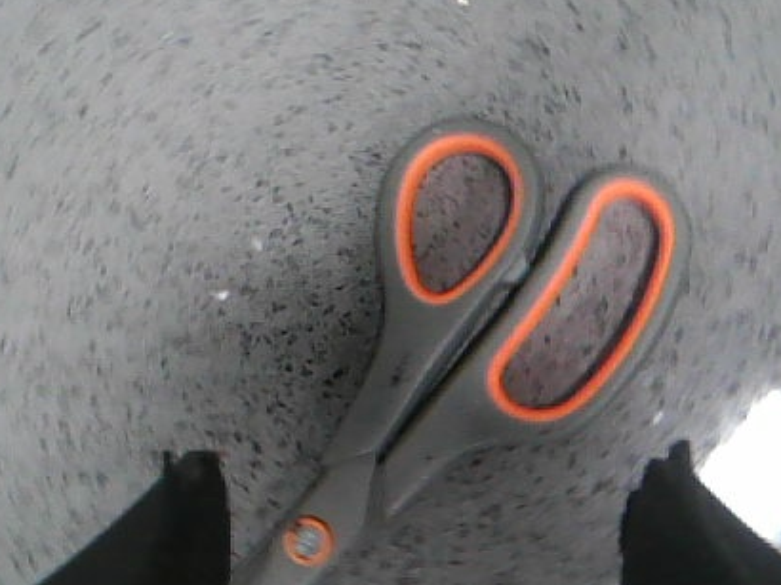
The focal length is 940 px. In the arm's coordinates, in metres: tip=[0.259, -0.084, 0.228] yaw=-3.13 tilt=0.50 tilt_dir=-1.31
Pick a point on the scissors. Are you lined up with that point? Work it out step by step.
Scissors: at (435, 403)
Going straight down, the gripper lands at: (478, 455)
Gap right in the picture ≈ -0.011 m
Gap up in the picture ≈ 0.012 m
Picture right, in the arm's axes = (cos(yaw), sin(yaw)) = (cos(-3.13), sin(-3.13)) = (-1.000, -0.012)
Picture up, in the arm's axes = (-sin(yaw), cos(yaw)) = (0.012, -1.000)
Move = gap right · picture right + gap up · picture up = -0.011 · (-1.000, -0.012) + 0.012 · (0.012, -1.000) = (0.011, -0.012) m
Goal = tip + move = (0.259, -0.084) + (0.011, -0.012) = (0.270, -0.096) m
Distance to move = √(0.011² + (-0.012)²) = 0.016 m
Lined up (within 0.02 m)? 0.016 < 0.02, so yes
